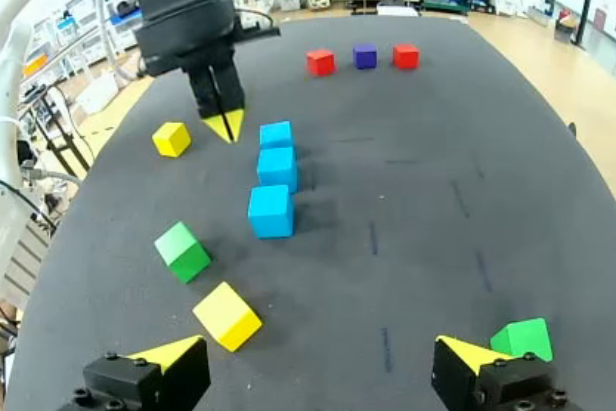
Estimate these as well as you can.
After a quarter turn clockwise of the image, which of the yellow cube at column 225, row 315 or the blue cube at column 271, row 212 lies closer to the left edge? the yellow cube
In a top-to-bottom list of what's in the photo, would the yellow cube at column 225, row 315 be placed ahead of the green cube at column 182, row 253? no
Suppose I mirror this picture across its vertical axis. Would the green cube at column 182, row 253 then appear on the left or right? right
